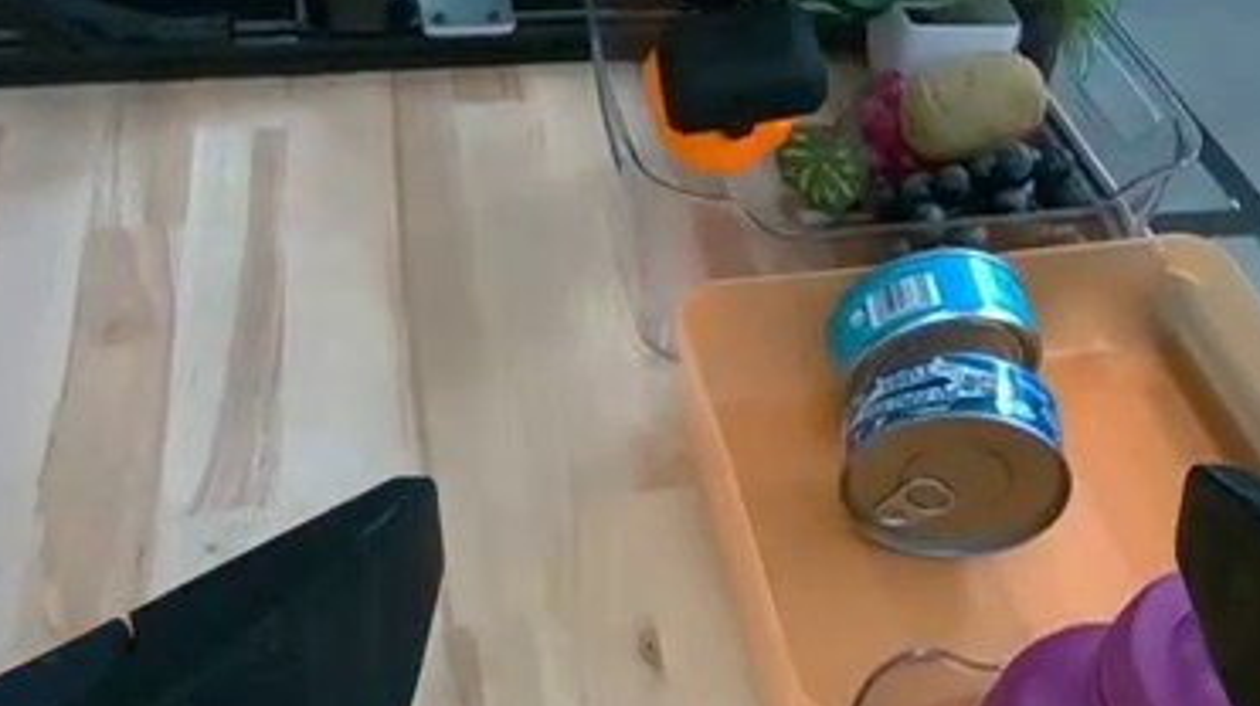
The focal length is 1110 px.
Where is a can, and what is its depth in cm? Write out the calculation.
Pixel: (952, 425)
Edges: (847, 454), (1064, 454)
Span in the image = 1064 − 847 = 217 px
True span ≈ 7.8 cm
Distance = focal length × true span ÷ span in the image = 1110 × 7.8 ÷ 217 = 39.9 cm
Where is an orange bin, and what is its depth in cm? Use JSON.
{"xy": [1186, 385], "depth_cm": 51.8}
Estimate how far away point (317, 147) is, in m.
0.567
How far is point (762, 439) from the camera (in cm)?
47.4
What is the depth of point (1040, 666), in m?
0.265
